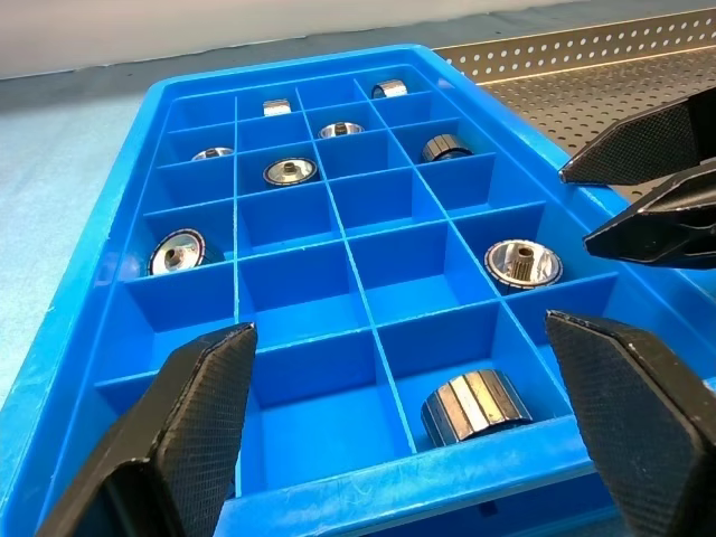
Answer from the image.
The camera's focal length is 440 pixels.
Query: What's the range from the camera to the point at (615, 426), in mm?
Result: 78
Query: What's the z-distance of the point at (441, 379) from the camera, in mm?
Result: 184
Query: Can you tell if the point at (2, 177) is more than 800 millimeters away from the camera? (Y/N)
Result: N
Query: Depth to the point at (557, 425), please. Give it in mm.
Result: 109
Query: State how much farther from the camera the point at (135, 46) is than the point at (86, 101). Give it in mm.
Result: 97
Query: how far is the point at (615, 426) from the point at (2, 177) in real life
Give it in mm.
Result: 460
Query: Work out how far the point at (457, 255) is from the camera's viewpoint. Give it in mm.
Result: 206
